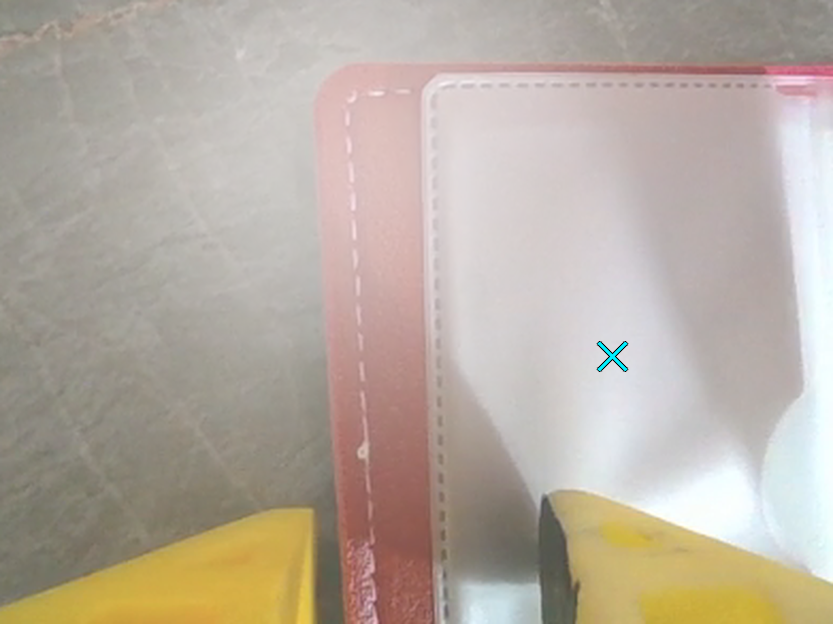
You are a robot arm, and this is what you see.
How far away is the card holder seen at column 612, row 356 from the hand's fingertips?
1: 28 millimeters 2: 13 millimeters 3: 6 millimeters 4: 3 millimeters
1
